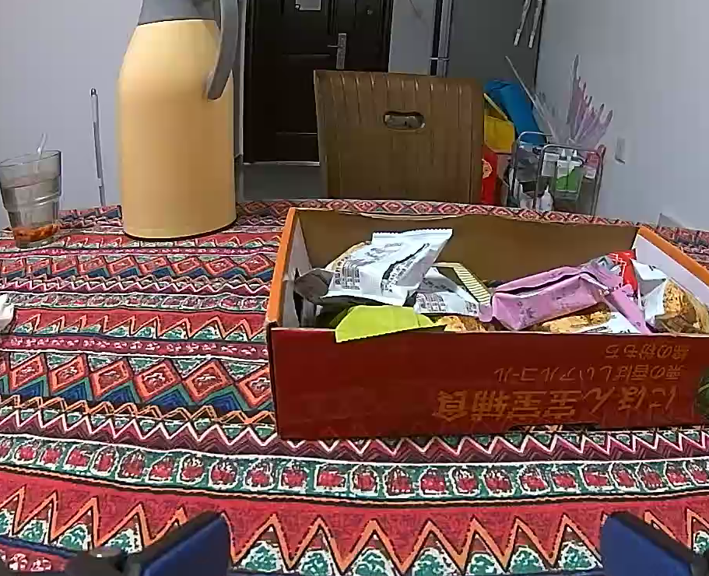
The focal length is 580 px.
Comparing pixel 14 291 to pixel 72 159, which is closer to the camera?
pixel 14 291

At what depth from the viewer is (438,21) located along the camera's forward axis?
2927 millimetres

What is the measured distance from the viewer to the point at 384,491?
0.277 meters

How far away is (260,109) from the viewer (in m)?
4.784

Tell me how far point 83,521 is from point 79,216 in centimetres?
58.8

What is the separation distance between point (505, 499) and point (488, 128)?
260.9 cm

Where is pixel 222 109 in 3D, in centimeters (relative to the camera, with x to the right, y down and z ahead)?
(-14.9, -20.3, 62.5)

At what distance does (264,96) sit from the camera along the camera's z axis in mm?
4741

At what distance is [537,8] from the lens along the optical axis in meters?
2.817

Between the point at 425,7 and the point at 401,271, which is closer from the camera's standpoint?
the point at 401,271

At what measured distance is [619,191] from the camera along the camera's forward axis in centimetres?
192.5

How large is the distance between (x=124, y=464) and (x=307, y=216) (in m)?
0.270

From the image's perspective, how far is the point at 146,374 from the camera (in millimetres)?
376

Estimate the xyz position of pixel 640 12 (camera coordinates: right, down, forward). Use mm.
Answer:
(960, -1011, 1710)

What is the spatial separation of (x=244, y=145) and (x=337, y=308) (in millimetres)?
4760

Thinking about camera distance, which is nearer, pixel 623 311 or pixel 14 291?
pixel 623 311

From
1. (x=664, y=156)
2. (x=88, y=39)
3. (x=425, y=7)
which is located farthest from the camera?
(x=425, y=7)

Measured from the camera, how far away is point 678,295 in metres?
0.321

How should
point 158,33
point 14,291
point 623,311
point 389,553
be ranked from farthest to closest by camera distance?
point 158,33, point 14,291, point 623,311, point 389,553

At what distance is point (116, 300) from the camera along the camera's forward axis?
0.486 metres

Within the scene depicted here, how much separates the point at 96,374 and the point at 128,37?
2.636m

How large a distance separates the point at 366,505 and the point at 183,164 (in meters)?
0.469

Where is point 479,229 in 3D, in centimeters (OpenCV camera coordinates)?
(10.9, -5.3, 50.4)
